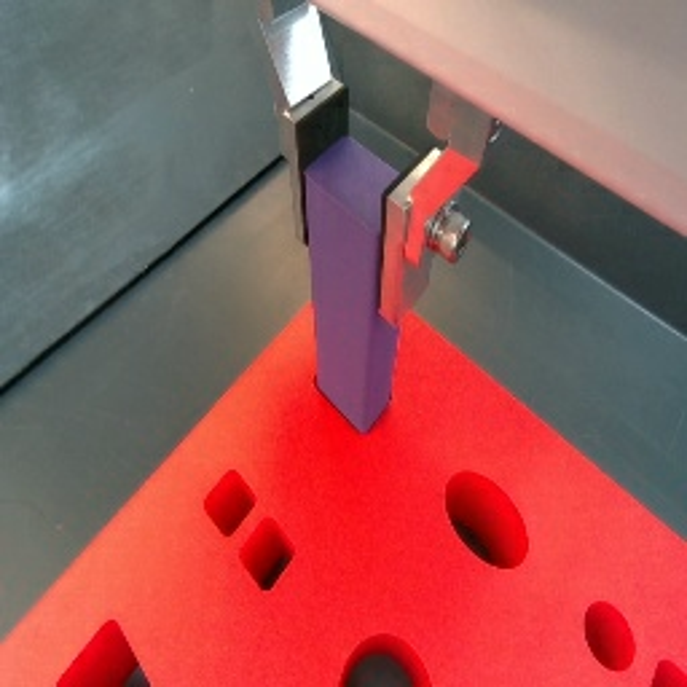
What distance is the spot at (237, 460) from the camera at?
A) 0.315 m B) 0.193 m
B) 0.193 m
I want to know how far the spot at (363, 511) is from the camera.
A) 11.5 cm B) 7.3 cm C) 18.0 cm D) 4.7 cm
C) 18.0 cm
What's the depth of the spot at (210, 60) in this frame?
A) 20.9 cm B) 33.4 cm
B) 33.4 cm
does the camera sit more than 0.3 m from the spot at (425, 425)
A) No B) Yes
A) No
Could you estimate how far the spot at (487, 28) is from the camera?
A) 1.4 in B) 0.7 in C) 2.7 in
C) 2.7 in
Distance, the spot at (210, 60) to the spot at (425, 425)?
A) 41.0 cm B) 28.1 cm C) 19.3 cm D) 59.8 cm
B) 28.1 cm
